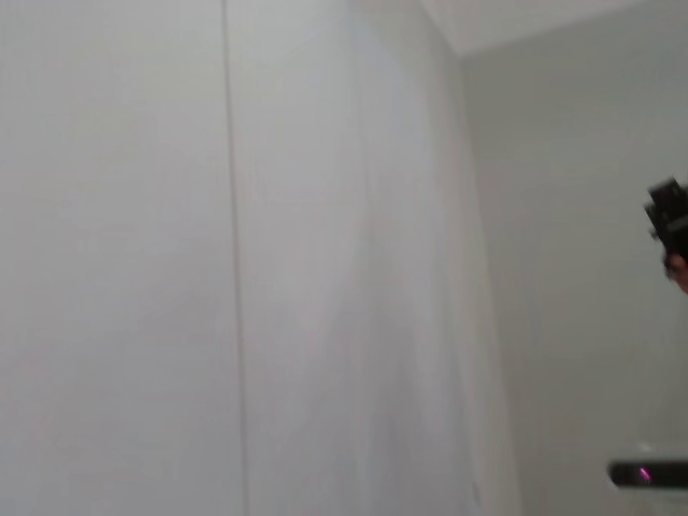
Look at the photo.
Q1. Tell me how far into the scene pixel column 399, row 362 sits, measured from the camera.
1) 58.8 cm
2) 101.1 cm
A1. 2)

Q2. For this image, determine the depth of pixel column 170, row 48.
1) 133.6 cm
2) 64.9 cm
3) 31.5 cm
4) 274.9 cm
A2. 2)

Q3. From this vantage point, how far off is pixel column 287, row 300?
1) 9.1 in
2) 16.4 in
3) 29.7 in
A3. 3)

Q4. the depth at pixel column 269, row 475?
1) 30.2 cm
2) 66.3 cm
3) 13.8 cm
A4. 2)

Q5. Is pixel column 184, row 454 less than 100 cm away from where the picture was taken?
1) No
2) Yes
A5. 2)

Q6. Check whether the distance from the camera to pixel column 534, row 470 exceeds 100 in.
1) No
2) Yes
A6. 1)

